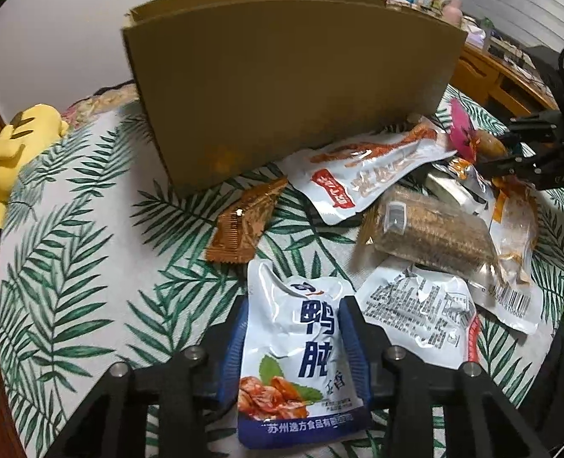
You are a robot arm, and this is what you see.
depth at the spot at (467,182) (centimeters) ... 18.4
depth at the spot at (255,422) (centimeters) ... 8.2
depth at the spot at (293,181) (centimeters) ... 18.4
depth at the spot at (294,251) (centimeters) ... 15.6
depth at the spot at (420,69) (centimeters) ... 18.3
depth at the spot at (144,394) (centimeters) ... 6.2
